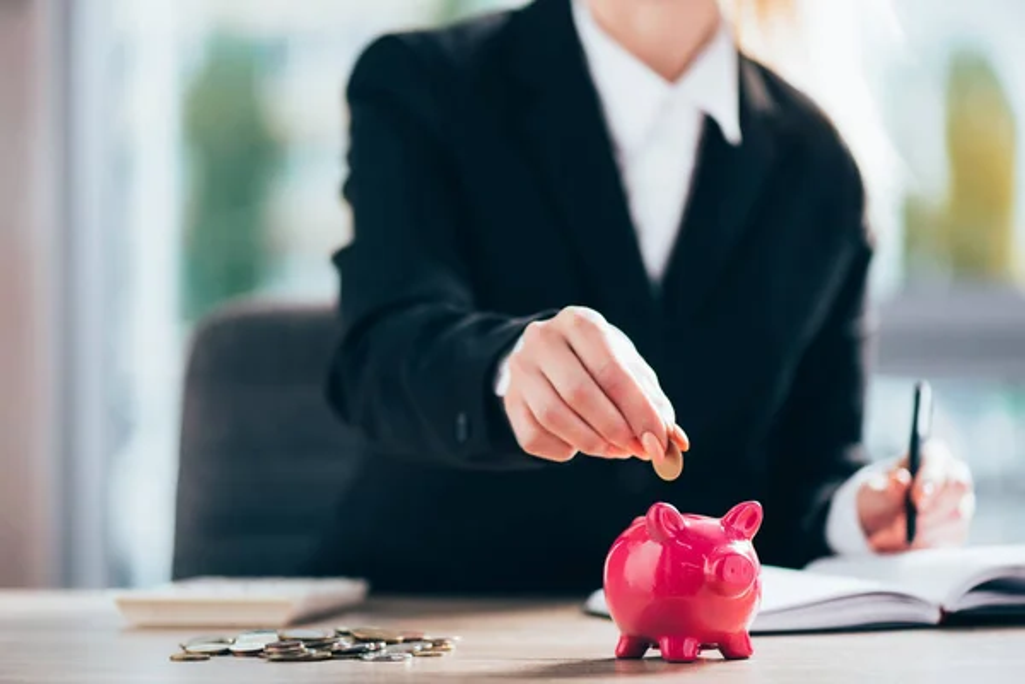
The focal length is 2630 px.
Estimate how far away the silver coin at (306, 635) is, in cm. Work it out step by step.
Opposite edges: (278, 635), (334, 635)
True span ≈ 3.5 cm
Span in pixels = 334 - 278 = 56 px
Depth = focal length × true span / span in pixels = 2630 × 3.5 / 56 = 164.4 cm
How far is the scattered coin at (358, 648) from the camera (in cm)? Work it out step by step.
Opposite edges: (331, 648), (383, 648)
True span ≈ 3.1 cm
Span in pixels = 383 - 331 = 52 px
Depth = focal length × true span / span in pixels = 2630 × 3.1 / 52 = 156.8 cm
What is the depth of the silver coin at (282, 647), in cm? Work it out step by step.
Opposite edges: (264, 647), (304, 645)
True span ≈ 2.4 cm
Span in pixels = √((304 - 264)² + (647 - 645)²) = 40 px
Depth = focal length × true span / span in pixels = 2630 × 2.4 / 40 = 157.8 cm
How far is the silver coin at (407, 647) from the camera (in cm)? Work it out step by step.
Opposite edges: (385, 645), (435, 647)
True span ≈ 3.0 cm
Span in pixels = √((435 - 385)² + (647 - 645)²) = 50 px
Depth = focal length × true span / span in pixels = 2630 × 3.0 / 50 = 157.8 cm
